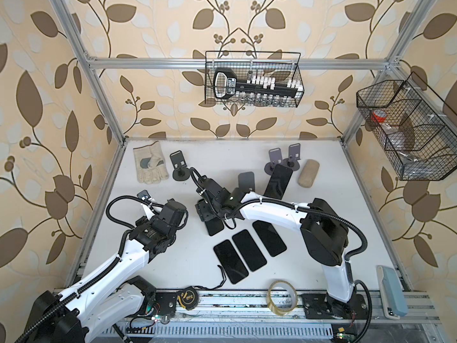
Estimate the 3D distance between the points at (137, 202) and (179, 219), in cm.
14.6
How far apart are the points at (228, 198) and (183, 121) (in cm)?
63.3
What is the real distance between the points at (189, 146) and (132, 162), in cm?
29.2
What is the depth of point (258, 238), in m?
0.899
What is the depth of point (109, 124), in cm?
116.3
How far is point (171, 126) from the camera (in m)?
1.210
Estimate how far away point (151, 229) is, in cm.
59.7
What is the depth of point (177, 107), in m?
1.112
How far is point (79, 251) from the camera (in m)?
0.922
